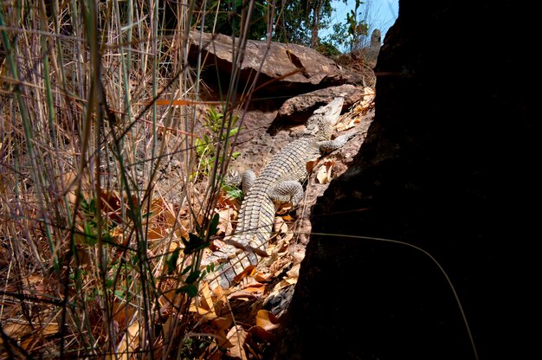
From the look of it, the rock at (x=276, y=64) is 3.36 m from the camera.
Seen from the camera, the crocodile at (x=276, y=192) lies at a depth of 2.48 m.
